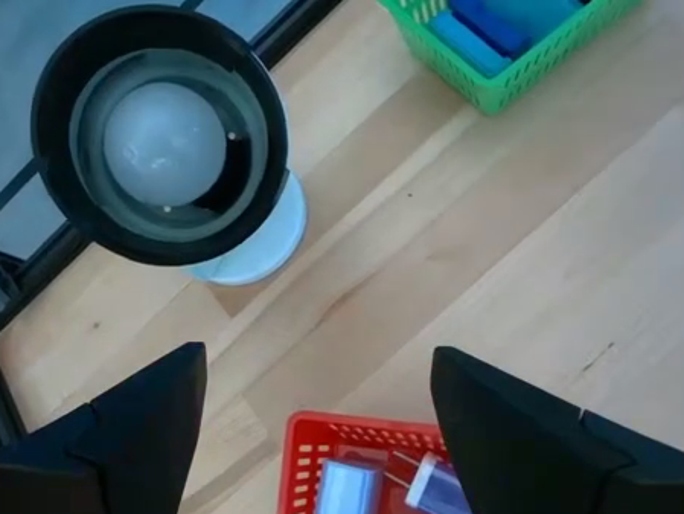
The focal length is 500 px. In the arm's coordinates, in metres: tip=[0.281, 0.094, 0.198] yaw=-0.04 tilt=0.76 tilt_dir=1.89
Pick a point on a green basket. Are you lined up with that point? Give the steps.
Green basket: pixel (491, 92)
Spot straight below the gripper: (390, 417)
Offset right in the picture ≈ 0.075 m
Offset up in the picture ≈ 0.185 m
Picture right, in the arm's axes = (cos(yaw), sin(yaw)) = (cos(-0.04), sin(-0.04)) = (0.999, -0.040)
Picture up, in the arm's axes = (-sin(yaw), cos(yaw)) = (0.040, 0.999)
Move = offset right · picture right + offset up · picture up = 0.075 · (0.999, -0.040) + 0.185 · (0.040, 0.999) = (0.082, 0.182) m
Target = tip + move = (0.281, 0.094) + (0.082, 0.182) = (0.363, 0.276) m
Distance to move = √(0.082² + 0.182²) = 0.200 m
Lined up (within 0.02 m)? 0.200 ≥ 0.02, so no
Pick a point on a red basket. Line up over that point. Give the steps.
Red basket: pixel (325, 435)
Spot straight below the gripper: (390, 417)
Offset right in the picture ≈ -0.039 m
Offset up in the picture ≈ -0.007 m
Picture right, in the arm's axes = (cos(yaw), sin(yaw)) = (cos(-0.04), sin(-0.04)) = (0.999, -0.040)
Picture up, in the arm's axes = (-sin(yaw), cos(yaw)) = (0.040, 0.999)
Move = offset right · picture right + offset up · picture up = -0.039 · (0.999, -0.040) + (-0.007) · (0.040, 0.999) = (-0.039, -0.005) m
Target = tip + move = (0.281, 0.094) + (-0.039, -0.005) = (0.242, 0.089) m
Distance to move = √((-0.039)² + (-0.005)²) = 0.039 m
Lined up before moving (within 0.02 m)? 0.039 ≥ 0.02, so no
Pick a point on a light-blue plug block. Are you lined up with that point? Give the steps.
Light-blue plug block: pixel (468, 44)
Spot straight below the gripper: (390, 417)
Offset right in the picture ≈ 0.067 m
Offset up in the picture ≈ 0.226 m
Picture right, in the arm's axes = (cos(yaw), sin(yaw)) = (cos(-0.04), sin(-0.04)) = (0.999, -0.040)
Picture up, in the arm's axes = (-sin(yaw), cos(yaw)) = (0.040, 0.999)
Move = offset right · picture right + offset up · picture up = 0.067 · (0.999, -0.040) + 0.226 · (0.040, 0.999) = (0.076, 0.223) m
Target = tip + move = (0.281, 0.094) + (0.076, 0.223) = (0.357, 0.317) m
Distance to move = √(0.076² + 0.223²) = 0.236 m
Lined up (within 0.02 m)? 0.236 ≥ 0.02, so no
